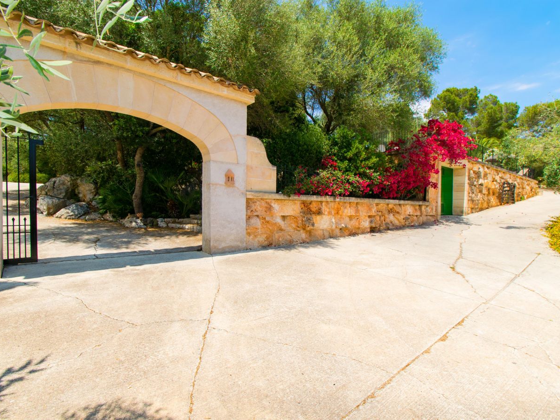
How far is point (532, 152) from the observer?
8.49 m

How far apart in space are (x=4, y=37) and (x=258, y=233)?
4762mm

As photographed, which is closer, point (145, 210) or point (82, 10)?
point (82, 10)

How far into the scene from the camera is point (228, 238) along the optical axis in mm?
5646

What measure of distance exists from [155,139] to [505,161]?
18.1 metres

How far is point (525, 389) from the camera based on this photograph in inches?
80.1

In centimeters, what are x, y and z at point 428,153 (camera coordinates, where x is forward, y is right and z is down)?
(889, 445, -168)

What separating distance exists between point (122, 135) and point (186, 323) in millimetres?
7134

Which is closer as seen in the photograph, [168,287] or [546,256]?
[168,287]

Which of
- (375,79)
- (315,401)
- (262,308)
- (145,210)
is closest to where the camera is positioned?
(315,401)

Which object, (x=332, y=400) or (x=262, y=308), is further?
(x=262, y=308)

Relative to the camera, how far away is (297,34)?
8.28 m

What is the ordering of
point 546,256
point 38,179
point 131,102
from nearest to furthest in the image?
point 131,102
point 546,256
point 38,179

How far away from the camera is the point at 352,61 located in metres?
8.42

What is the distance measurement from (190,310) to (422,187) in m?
8.74

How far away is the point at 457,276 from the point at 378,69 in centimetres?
627

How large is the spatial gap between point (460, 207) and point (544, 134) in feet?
10.9

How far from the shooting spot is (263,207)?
6.09 metres

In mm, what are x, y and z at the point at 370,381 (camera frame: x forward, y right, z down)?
(2043, 623, 1187)

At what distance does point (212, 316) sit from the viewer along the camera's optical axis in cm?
292

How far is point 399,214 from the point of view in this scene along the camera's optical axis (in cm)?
884

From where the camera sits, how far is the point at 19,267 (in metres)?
4.33

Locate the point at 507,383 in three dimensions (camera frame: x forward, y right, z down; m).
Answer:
(2.08, 1.59, 1.22)
